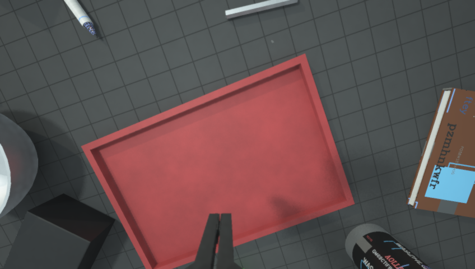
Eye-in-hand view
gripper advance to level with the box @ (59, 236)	2.4 inches
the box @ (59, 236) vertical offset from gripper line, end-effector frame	down: 2.4 inches
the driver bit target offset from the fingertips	right: 1.3 inches; up: 6.8 inches; forward: 3.9 inches
